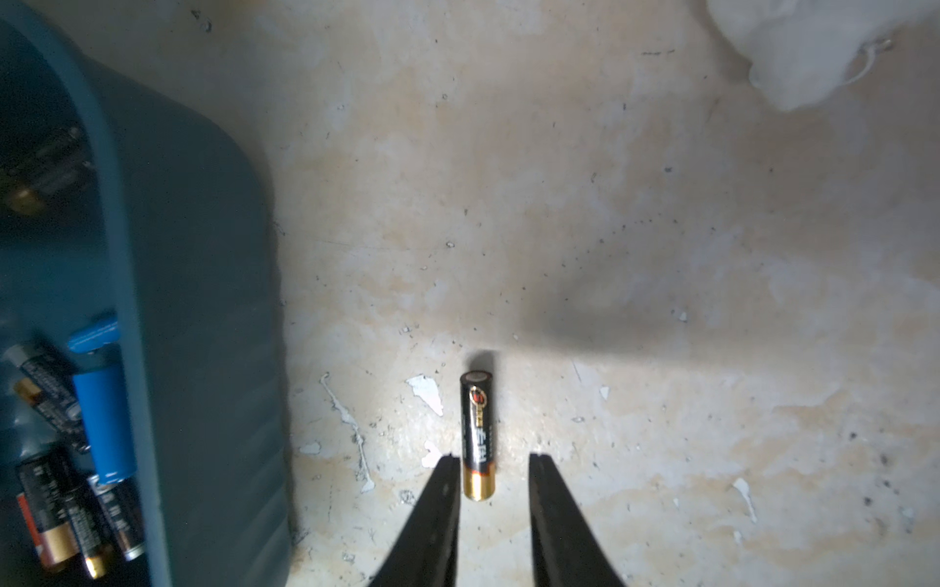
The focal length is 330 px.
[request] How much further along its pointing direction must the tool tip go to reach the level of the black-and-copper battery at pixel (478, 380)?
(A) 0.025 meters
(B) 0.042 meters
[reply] B
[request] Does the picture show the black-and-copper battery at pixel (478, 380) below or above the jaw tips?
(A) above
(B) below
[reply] A
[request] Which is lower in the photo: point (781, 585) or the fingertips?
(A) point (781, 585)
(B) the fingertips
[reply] A
